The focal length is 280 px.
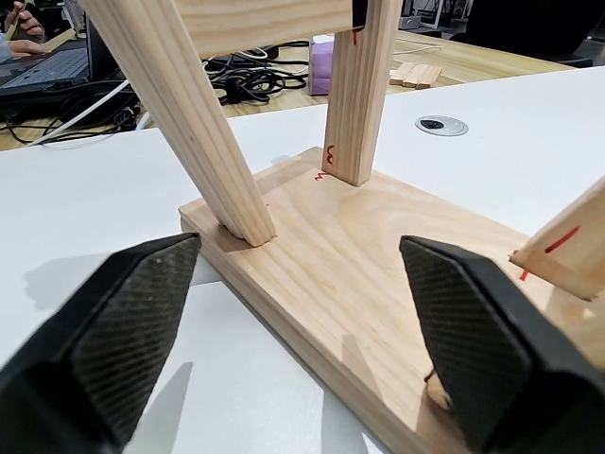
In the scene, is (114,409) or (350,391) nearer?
(114,409)

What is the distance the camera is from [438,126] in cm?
37.2

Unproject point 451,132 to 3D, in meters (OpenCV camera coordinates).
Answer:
(0.189, -0.126, 0.357)

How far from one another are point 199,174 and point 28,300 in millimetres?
151

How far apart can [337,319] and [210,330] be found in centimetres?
7.5

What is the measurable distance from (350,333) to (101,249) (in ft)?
0.631

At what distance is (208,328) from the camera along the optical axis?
0.163 metres

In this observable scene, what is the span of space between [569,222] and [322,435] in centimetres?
15.0

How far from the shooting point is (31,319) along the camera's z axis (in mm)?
169

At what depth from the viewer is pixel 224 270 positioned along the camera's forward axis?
174 mm

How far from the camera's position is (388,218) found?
6.95 inches

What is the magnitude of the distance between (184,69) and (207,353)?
0.132 metres

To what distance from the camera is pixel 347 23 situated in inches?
6.12

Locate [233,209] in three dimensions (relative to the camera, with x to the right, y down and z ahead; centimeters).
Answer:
(-3.2, -1.2, 13.4)

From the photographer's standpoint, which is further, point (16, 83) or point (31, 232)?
point (16, 83)

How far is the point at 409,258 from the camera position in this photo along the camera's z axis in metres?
0.092

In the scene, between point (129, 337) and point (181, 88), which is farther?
point (181, 88)

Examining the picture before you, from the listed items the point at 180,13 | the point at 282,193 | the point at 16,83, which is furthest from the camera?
the point at 16,83

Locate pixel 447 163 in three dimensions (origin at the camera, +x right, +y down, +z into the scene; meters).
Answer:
(0.156, -0.075, 0.302)

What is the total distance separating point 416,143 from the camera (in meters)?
0.338

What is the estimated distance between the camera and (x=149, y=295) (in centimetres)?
6.9

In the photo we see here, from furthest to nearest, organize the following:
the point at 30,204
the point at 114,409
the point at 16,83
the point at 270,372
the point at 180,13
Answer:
the point at 16,83 → the point at 30,204 → the point at 270,372 → the point at 180,13 → the point at 114,409

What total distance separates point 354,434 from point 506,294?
10.2 cm
